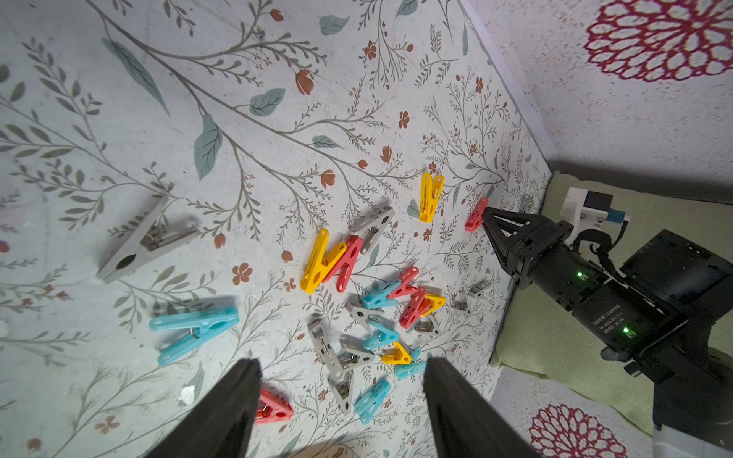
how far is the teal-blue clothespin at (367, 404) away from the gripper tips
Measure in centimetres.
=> 29.4cm
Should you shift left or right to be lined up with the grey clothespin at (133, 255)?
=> left
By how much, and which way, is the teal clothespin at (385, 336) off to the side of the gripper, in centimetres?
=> 4.5cm right
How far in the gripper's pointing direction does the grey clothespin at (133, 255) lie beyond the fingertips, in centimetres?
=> 6.9cm
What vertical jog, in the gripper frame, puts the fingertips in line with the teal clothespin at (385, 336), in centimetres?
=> 16.8cm down
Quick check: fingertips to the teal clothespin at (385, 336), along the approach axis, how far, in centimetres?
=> 16.3cm
